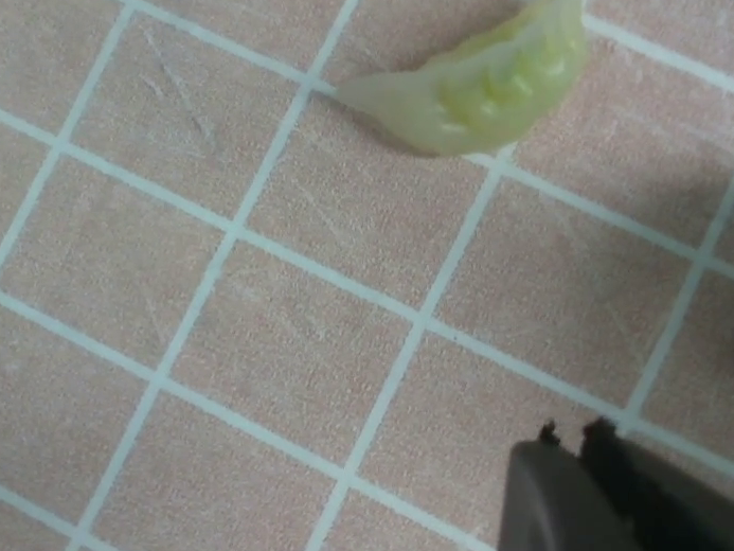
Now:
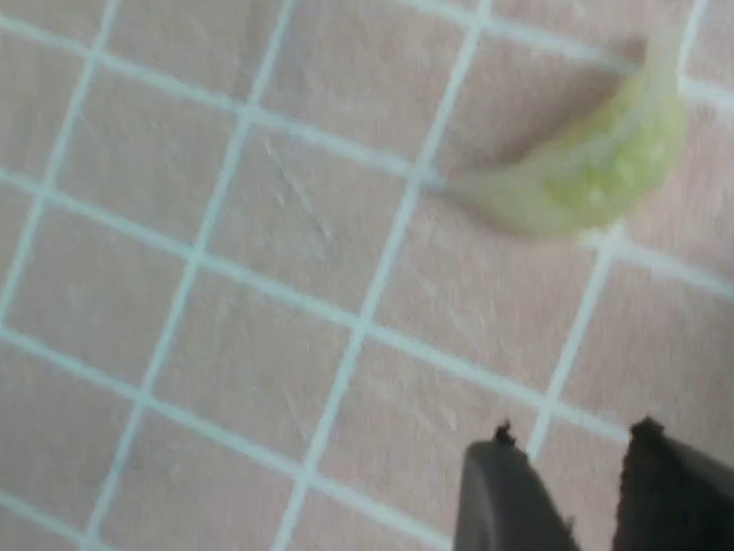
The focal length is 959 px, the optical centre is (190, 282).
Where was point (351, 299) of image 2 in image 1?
[225, 201]
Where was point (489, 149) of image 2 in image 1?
[383, 59]
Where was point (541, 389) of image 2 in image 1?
[416, 304]
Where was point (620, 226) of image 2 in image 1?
[509, 150]
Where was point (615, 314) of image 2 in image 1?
[497, 235]
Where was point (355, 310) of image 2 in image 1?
[228, 213]
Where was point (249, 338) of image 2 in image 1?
[110, 235]
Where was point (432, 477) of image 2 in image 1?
[294, 396]
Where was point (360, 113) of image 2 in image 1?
[253, 9]
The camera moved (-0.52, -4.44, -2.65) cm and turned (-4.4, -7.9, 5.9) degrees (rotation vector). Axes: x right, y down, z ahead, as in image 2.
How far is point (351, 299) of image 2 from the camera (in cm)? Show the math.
Same point in image 1: (225, 201)
Lens distortion: small
Corrected for the turn = (225, 201) rotated by (4.4, 7.9, -5.9) degrees = (347, 114)
Disparity in y = 114 - 299 = -185 px
Pixels from centre = 114 - 282 = -168 px
Depth = (focal length × move down - pixels from centre × move ahead) / disparity = (959 × (-4.44) - (-168) × (-2.65)) / (-185) = (-4257.96 - 445.2) / (-185) = -4703.16 / (-185) = 25.4 cm
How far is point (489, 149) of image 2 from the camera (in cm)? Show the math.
Same point in image 1: (383, 59)
Lens distortion: small
Corrected for the turn = (383, 59) rotated by (4.4, 7.9, -5.9) degrees = (502, -57)
Disparity in y = -57 - 149 = -206 px
Pixels from centre = -57 - 282 = -339 px
Depth = (focal length × move down - pixels from centre × move ahead) / disparity = (959 × (-4.44) - (-339) × (-2.65)) / (-206) = (-4257.96 - 898.35) / (-206) = -5156.31 / (-206) = 25.0 cm
